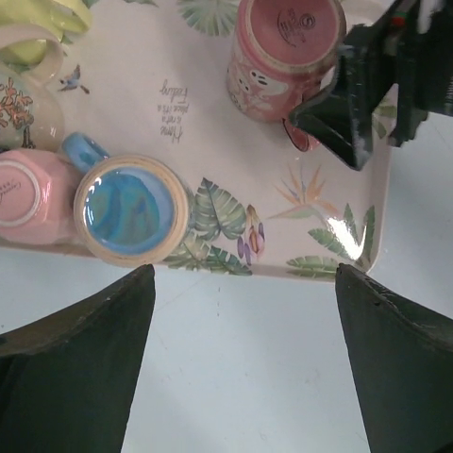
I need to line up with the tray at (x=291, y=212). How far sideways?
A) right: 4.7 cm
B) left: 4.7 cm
A)
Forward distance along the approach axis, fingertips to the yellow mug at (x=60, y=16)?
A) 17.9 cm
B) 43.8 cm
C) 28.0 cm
C)
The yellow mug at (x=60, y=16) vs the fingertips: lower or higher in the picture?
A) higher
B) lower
A)
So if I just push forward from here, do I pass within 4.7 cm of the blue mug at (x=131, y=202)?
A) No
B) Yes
A)
